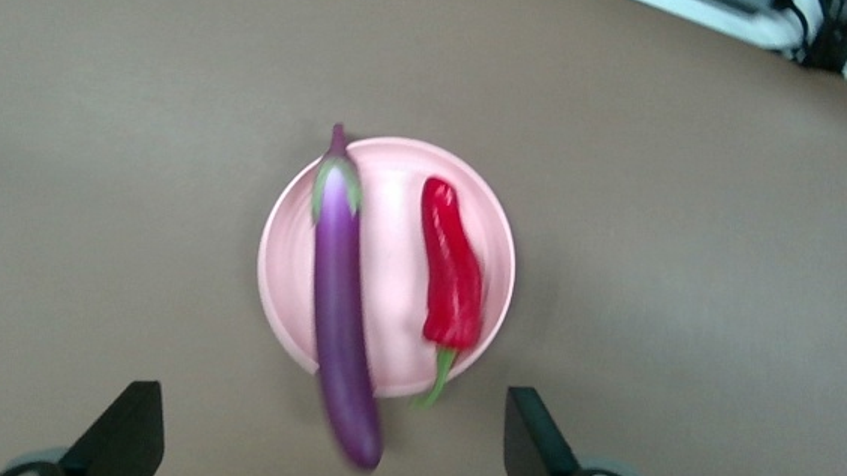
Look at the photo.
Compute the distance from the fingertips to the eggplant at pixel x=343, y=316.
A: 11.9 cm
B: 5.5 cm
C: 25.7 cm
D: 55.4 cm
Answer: C
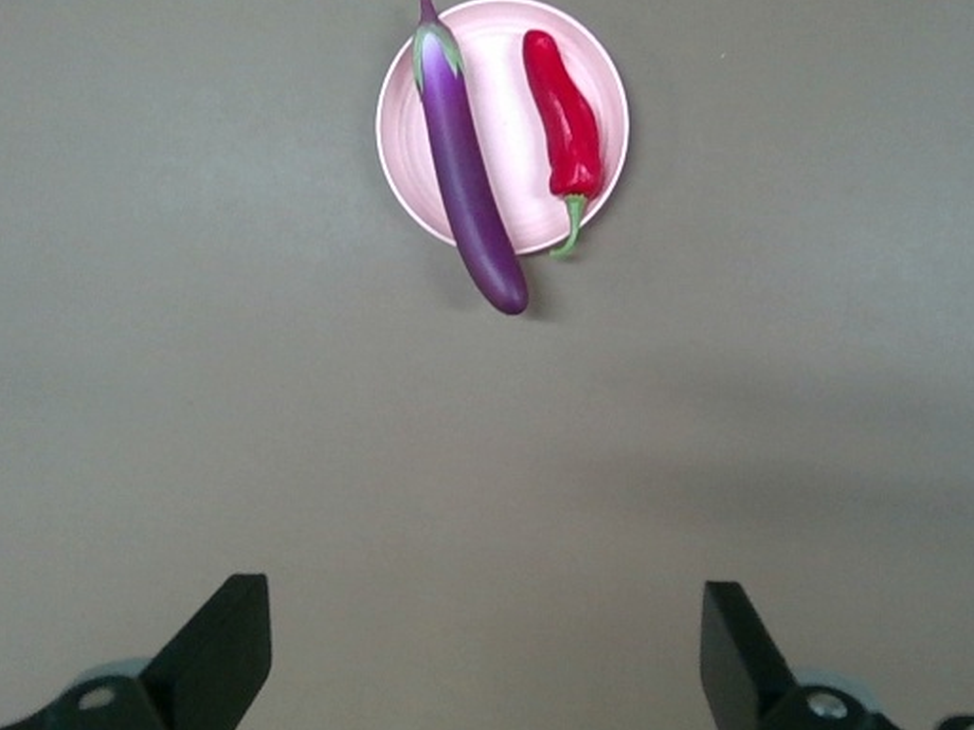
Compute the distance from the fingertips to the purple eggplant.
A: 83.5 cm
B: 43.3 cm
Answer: B
